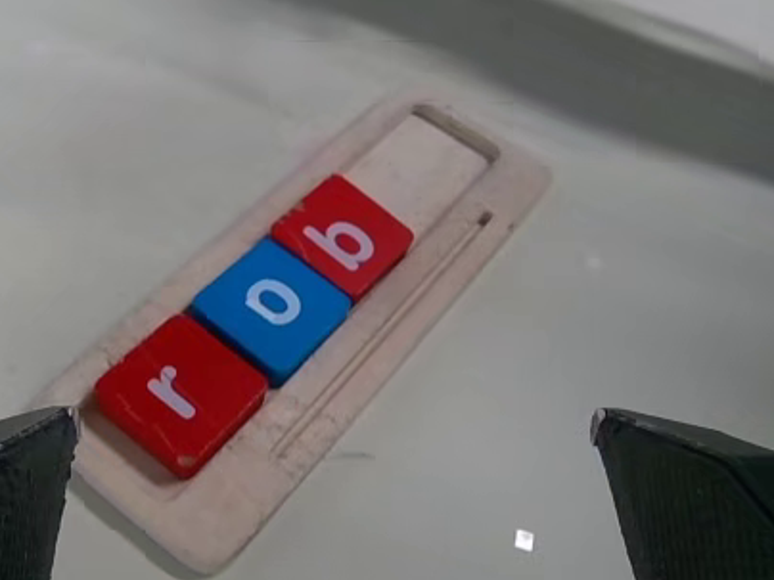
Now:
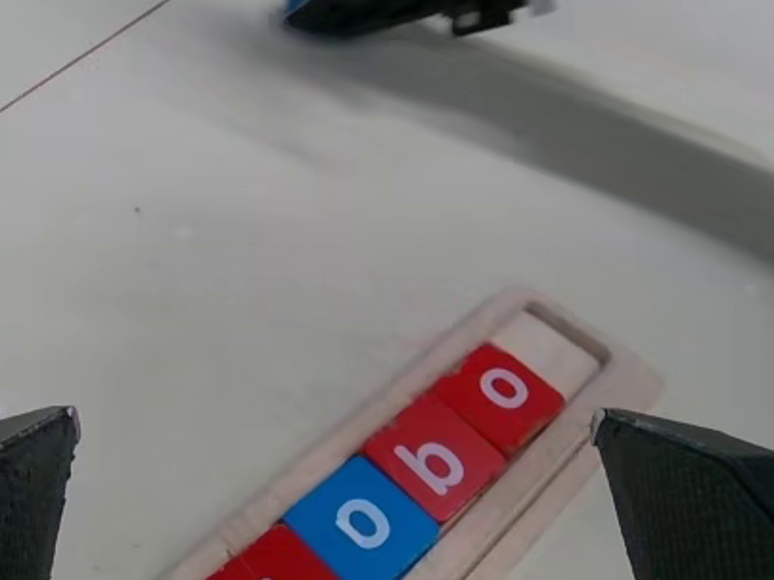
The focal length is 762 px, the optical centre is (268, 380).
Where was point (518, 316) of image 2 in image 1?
[405, 119]
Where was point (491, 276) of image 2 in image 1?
[377, 79]
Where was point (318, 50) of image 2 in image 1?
out of view
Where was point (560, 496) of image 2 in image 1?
[449, 291]
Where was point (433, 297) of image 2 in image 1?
[317, 102]
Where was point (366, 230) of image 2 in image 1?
[244, 36]
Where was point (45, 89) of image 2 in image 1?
out of view
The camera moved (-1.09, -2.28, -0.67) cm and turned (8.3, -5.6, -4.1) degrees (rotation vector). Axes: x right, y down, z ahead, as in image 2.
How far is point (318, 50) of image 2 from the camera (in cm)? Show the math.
In image 1: out of view, so can't triangulate
Depth by eye: about 32.3 cm
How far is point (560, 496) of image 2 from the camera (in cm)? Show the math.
In image 1: (449, 291)
Lens distortion: small
Without the rotation = (449, 291) rotated by (-8.3, 5.6, 4.1) degrees = (531, 417)
Disparity in y = 417 - 496 = -79 px
Pixels from centre = 417 - 380 = 37 px
Depth = (focal length * move down - pixels from centre * move ahead) / disparity = (762 * (-2.28) - 37 * (-0.67)) / (-79) = (-1737.36 - (-24.79)) / (-79) = -1712.57 / (-79) = 21.7 cm
